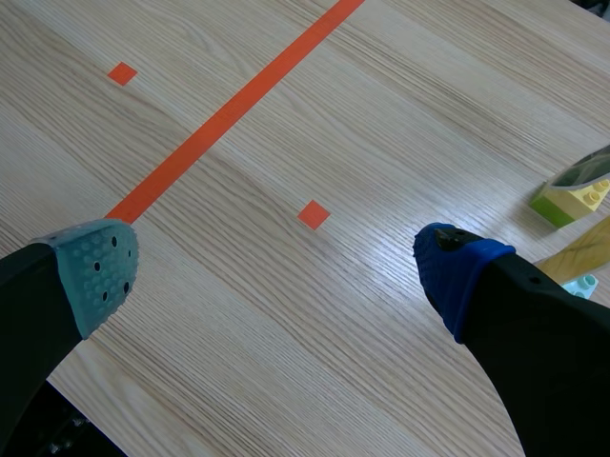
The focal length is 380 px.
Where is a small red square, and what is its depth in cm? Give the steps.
Position in the image: (315, 214)
Endpoints: (305, 224), (320, 207)
Span in the image = sqrt((320 - 305)**2 + (224 - 207)**2) = 23 px
Actual span ~ 2.0 cm
Distance = focal length * actual span / span in the image = 380 * 2.0 / 23 = 33.0 cm
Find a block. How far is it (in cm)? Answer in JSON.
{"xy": [559, 207], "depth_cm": 31.5}
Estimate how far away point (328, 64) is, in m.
0.373
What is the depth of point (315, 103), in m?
0.354
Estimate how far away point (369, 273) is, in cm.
30.3
